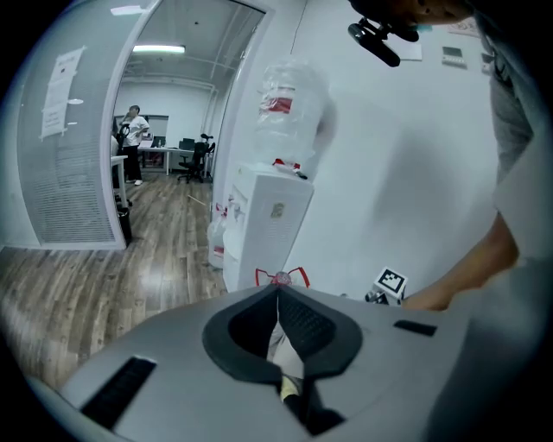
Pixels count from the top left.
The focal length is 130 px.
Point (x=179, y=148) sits 3.037 m from the camera.
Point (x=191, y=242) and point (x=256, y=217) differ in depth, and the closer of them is point (x=256, y=217).
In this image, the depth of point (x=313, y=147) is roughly 0.546 m.
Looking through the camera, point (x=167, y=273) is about 0.810 m away.
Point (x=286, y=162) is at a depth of 0.464 m.
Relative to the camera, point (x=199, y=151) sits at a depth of 2.766 m.
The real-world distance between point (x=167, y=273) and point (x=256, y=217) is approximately 0.950 m.
